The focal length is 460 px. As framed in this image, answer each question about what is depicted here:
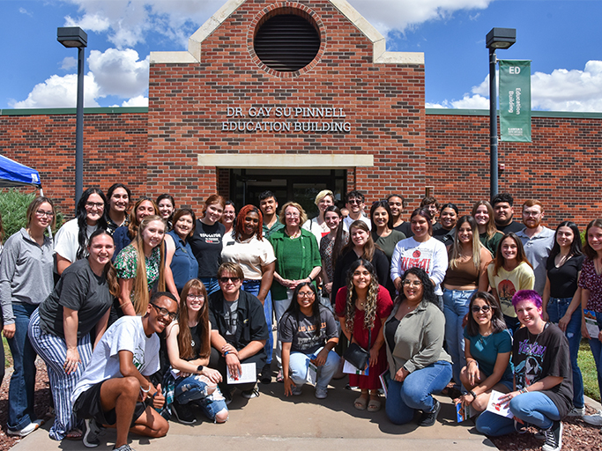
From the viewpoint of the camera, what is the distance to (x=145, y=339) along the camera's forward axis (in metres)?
3.40

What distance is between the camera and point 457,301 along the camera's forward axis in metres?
4.44

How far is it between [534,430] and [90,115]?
11931 millimetres

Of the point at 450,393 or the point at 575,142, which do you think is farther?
the point at 575,142

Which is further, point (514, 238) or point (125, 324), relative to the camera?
point (514, 238)

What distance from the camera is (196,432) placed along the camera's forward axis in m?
3.60

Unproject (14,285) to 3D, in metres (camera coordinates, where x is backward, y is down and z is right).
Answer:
(-3.53, 0.48, -2.26)

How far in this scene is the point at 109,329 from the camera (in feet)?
10.7

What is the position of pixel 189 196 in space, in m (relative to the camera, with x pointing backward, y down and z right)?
(-8.30, -0.52, -2.04)

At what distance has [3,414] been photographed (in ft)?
13.0

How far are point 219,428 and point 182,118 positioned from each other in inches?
239

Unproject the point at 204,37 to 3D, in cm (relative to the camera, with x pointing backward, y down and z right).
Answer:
(-830, -345, -178)

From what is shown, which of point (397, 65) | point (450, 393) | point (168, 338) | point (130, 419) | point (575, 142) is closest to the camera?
point (130, 419)

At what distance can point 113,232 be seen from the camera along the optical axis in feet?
13.7

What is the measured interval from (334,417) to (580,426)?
2058 millimetres

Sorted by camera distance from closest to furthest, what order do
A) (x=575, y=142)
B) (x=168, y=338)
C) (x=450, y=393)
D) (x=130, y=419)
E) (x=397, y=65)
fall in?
(x=130, y=419) < (x=168, y=338) < (x=450, y=393) < (x=397, y=65) < (x=575, y=142)

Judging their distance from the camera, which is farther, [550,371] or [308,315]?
[308,315]

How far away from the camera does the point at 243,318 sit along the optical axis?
429 cm

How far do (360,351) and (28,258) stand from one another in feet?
9.63

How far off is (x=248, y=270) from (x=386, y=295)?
148cm

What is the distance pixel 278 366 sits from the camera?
17.0 feet

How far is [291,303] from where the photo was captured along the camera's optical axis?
4.48 metres

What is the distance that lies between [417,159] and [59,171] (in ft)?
30.3
